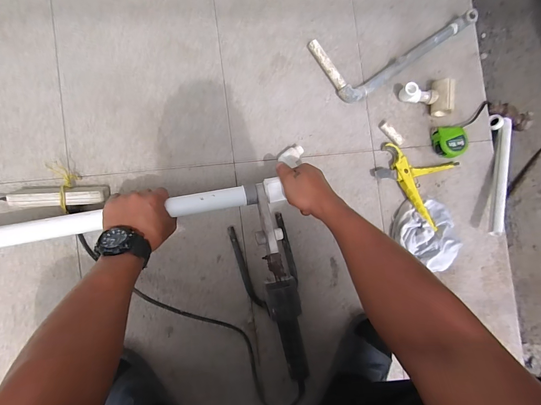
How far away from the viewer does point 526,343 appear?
2.324 ft

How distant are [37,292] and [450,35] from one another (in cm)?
102.2

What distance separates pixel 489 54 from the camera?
820 millimetres

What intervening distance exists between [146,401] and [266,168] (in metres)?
0.480

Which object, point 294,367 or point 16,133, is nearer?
point 294,367

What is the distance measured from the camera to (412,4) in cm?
73.0

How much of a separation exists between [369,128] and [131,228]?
52.3cm

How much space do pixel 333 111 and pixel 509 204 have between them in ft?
1.695

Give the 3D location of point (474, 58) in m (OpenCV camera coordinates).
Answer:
(0.505, -0.353, 0.762)

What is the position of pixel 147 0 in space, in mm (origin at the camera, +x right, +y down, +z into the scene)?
(-248, -402, 625)

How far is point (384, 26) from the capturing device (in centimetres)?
71.1

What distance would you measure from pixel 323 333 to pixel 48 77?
2.396ft

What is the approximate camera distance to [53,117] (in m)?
0.570

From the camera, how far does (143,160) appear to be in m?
0.582

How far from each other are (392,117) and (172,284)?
0.591m

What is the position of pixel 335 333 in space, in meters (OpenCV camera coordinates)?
(0.135, 0.272, 0.603)

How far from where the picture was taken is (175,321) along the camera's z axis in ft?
1.847

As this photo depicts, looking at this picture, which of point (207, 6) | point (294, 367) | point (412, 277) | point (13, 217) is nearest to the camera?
point (412, 277)

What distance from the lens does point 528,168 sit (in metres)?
0.783

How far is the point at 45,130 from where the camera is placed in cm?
56.6

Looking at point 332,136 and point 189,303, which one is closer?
point 189,303

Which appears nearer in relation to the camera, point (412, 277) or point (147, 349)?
point (412, 277)

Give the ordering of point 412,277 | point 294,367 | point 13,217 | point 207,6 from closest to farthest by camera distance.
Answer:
1. point 412,277
2. point 294,367
3. point 13,217
4. point 207,6
